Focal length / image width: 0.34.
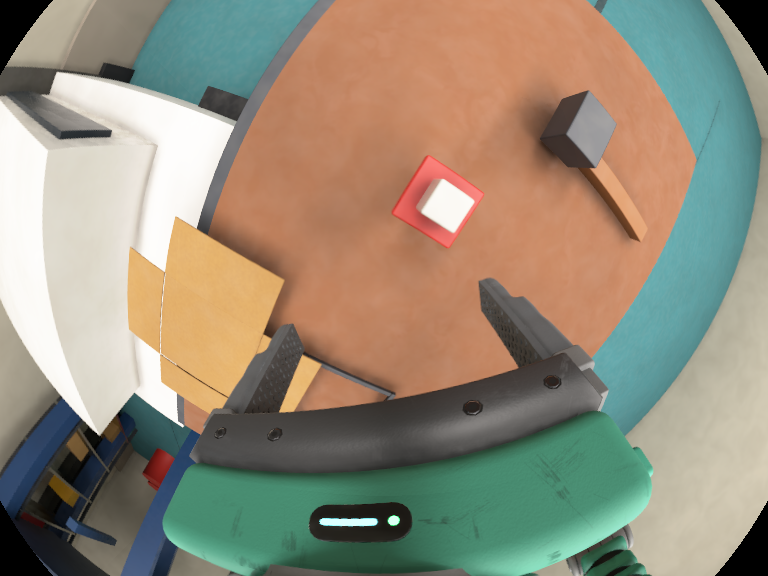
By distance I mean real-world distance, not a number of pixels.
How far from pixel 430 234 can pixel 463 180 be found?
50mm

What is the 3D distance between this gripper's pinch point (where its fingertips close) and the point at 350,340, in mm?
228

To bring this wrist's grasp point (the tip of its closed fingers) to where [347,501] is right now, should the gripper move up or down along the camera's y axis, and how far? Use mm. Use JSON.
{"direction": "down", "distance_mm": 23}

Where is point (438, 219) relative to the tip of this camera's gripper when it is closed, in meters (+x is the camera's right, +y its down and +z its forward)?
(0.035, -0.063, 0.018)

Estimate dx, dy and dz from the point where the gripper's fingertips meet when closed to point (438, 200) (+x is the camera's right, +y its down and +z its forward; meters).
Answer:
(0.034, -0.075, 0.013)

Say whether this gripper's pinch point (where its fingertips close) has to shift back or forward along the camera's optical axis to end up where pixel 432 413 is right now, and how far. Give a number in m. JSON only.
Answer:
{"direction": "back", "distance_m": 0.096}

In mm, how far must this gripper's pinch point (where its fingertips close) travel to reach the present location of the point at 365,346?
230

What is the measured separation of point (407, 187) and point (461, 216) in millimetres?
49

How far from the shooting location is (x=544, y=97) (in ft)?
0.763

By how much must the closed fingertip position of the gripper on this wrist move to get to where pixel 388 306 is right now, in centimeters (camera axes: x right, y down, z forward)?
(0.5, 0.7, 19.4)

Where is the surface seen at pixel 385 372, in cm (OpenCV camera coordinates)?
(0.2, 12.9, 39.0)

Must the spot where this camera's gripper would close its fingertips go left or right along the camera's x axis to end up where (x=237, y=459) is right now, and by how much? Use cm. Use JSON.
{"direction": "left", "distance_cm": 3.9}

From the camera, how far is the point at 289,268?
0.325 meters

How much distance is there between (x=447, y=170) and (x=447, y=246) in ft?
0.198

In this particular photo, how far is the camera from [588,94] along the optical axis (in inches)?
6.57

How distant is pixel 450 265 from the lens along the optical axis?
32.4 cm

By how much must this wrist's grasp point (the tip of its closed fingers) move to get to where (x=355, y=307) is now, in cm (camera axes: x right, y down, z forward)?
(-3.9, 0.8, 19.4)

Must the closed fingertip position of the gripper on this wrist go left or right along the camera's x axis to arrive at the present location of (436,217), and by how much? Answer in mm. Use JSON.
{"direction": "right", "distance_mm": 34}

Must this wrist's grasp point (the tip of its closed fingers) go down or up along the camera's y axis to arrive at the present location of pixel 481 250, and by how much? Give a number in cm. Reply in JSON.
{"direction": "up", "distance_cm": 6.4}

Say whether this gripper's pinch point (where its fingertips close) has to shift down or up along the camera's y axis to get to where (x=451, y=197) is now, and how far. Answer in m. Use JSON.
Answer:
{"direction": "up", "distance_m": 0.077}
